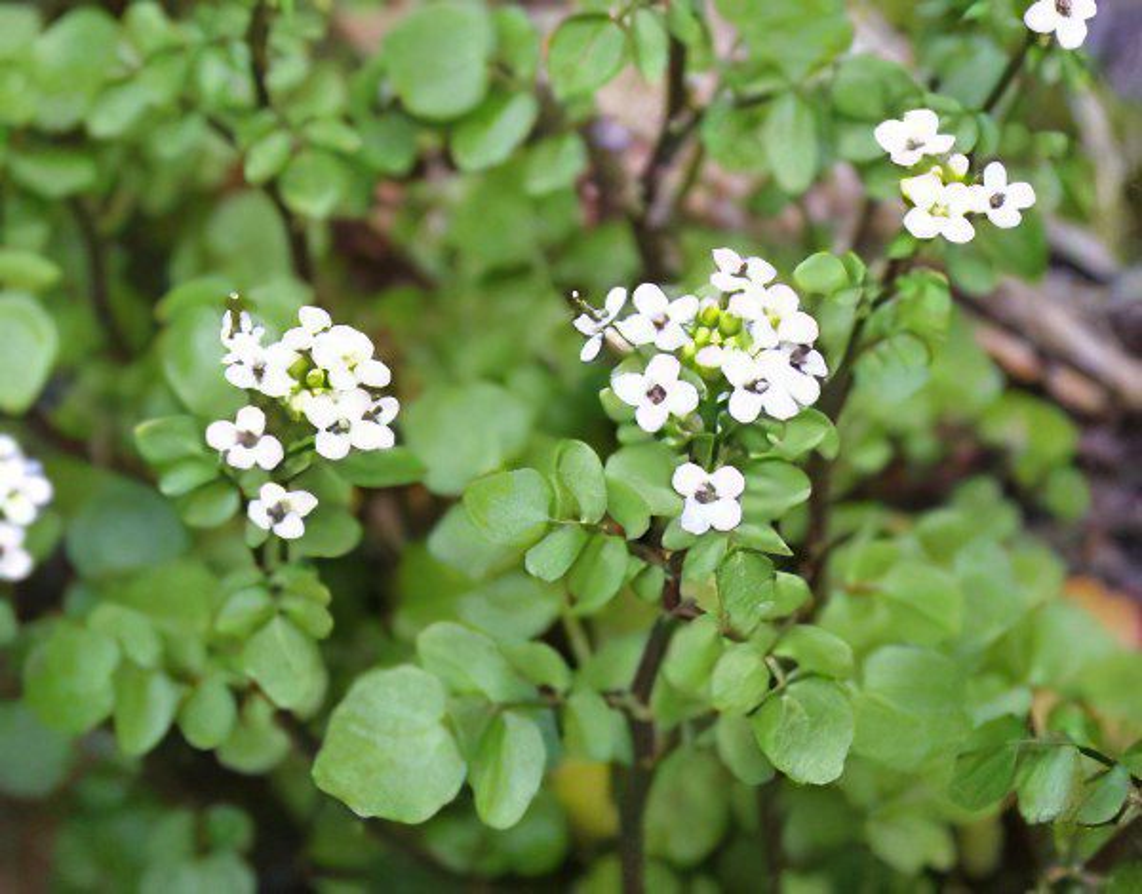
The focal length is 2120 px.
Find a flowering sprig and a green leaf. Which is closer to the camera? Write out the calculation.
Flowering sprig: pixel (712, 368), depth ~ 19.3 cm
Green leaf: pixel (391, 748), depth ~ 21.7 cm
Compare the depths: 19.3 < 21.7
Answer: flowering sprig
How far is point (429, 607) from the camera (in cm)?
26.7
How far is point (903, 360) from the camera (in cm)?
22.5
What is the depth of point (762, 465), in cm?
20.4
